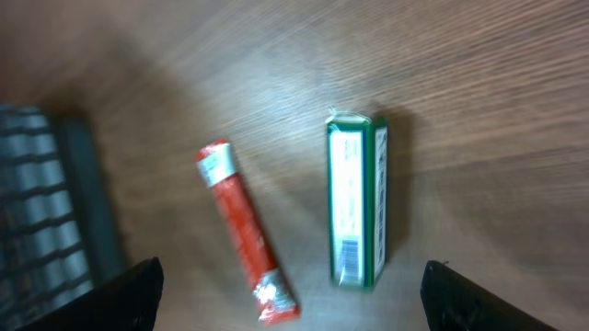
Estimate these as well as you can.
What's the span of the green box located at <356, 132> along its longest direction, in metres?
I make the green box located at <356, 132> about 0.091 metres.
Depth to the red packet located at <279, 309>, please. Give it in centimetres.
That's 23.4 centimetres.
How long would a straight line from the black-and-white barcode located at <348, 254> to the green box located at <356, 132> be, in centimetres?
Best guess: 6.4 centimetres.
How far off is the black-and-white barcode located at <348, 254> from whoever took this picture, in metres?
About 0.159 metres from the camera.
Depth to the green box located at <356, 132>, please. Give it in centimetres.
About 14.8 centimetres.
